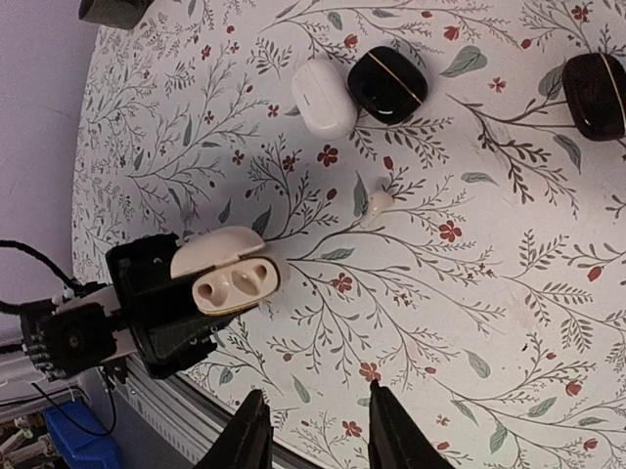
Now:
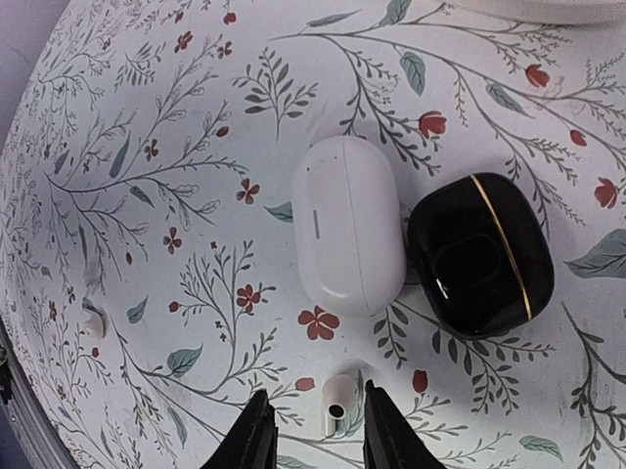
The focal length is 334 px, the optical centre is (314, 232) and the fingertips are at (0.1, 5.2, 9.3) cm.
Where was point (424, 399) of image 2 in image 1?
[394, 171]
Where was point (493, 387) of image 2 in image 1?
[428, 150]
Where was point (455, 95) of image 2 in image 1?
[358, 22]
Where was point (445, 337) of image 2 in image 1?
[391, 134]
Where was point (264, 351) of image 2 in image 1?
[305, 187]
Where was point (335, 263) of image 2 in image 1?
[319, 111]
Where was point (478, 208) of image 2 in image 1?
[373, 64]
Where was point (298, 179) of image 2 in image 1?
[293, 86]
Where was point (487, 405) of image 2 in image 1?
[430, 161]
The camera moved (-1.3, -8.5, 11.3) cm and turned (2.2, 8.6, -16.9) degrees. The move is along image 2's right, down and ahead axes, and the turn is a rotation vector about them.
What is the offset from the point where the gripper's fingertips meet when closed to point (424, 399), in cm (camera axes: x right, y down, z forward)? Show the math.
Match in image 1: (394, 171)
Lens distortion: too large to triangulate
Depth ≈ 11.5 cm
Right of the camera ≈ 4.3 cm
Down from the camera ≈ 6.5 cm
Offset = (right, down, depth) - fingertips = (4.3, 6.5, 11.5) - (0.1, 5.2, 9.3) = (4.2, 1.3, 2.2) cm
Between the fingers? no
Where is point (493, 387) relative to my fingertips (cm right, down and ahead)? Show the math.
Match in image 1: (428, 150)
Lens distortion: too large to triangulate
Depth ≈ 10.5 cm
Right of the camera ≈ 6.8 cm
Down from the camera ≈ 5.9 cm
Offset = (right, down, depth) - fingertips = (6.8, 5.9, 10.5) - (0.1, 5.2, 9.3) = (6.7, 0.7, 1.2) cm
Between the fingers? no
